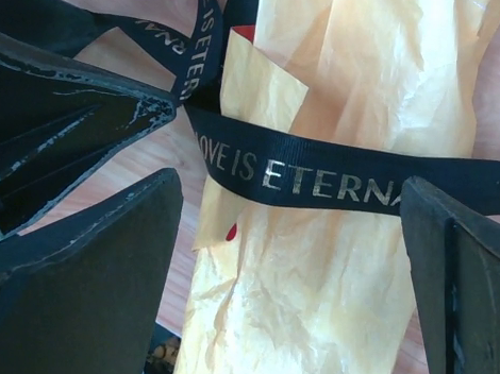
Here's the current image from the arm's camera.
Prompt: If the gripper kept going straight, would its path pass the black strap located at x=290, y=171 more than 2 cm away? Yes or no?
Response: no

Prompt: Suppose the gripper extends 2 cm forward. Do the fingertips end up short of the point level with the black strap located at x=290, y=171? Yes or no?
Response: no

